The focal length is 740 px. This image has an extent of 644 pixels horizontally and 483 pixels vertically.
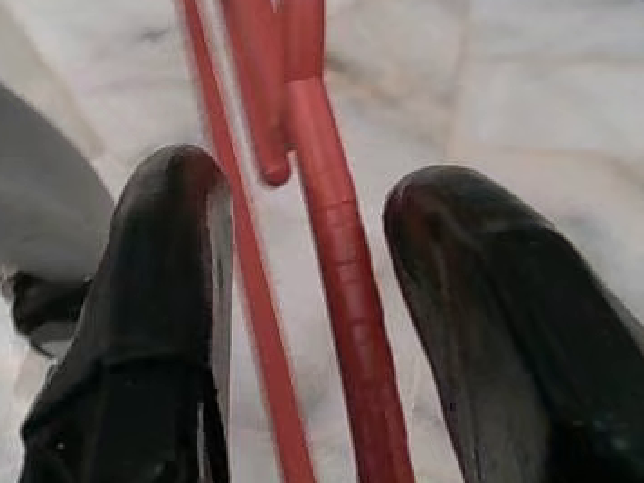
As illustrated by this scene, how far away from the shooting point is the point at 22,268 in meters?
0.36

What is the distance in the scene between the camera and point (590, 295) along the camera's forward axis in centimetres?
6.8

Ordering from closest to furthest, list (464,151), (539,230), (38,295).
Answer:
(539,230), (38,295), (464,151)

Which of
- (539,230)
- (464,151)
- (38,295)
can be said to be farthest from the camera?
(464,151)

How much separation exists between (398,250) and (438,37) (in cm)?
85.9

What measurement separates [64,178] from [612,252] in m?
0.63

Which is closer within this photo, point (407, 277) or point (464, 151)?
point (407, 277)

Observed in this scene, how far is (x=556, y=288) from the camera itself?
67 mm

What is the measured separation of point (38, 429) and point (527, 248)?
4.9 centimetres

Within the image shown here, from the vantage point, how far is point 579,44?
0.89 meters

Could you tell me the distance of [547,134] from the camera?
85.1 cm

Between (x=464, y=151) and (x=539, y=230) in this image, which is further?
(x=464, y=151)

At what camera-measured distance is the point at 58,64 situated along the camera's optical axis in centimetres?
91.8

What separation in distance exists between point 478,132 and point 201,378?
818 millimetres

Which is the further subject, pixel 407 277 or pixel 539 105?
pixel 539 105

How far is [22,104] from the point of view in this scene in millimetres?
322

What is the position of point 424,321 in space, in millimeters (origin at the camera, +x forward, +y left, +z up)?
(86, -12, -9)

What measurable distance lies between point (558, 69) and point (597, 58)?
0.05 m

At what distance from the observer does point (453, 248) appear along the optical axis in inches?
3.02

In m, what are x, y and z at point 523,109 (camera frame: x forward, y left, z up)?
(0.862, -0.227, 0.148)

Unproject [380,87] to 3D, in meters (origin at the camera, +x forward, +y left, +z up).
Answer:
(0.875, -0.067, 0.178)

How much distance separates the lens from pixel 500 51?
2.923 ft
